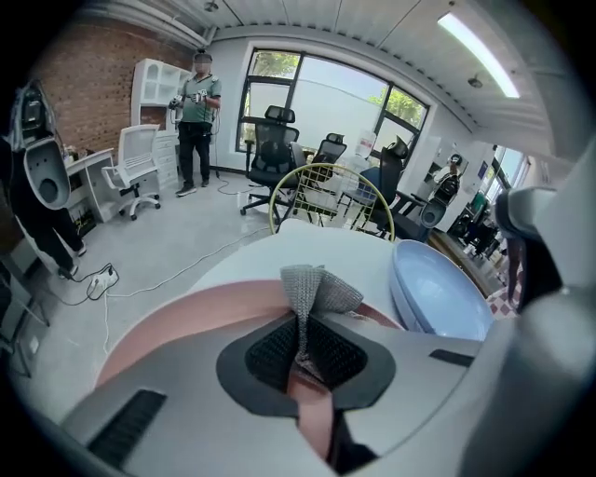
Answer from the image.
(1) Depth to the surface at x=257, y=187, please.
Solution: About 2.11 m.
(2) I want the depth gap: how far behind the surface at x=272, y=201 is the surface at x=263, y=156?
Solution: Roughly 0.87 m farther from the camera.
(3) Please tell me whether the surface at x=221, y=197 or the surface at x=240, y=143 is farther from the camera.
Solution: The surface at x=240, y=143 is further away.
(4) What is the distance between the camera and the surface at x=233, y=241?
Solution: The surface at x=233, y=241 sits about 1.10 m away.
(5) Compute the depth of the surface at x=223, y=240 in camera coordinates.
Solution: It's roughly 1.08 m from the lens.
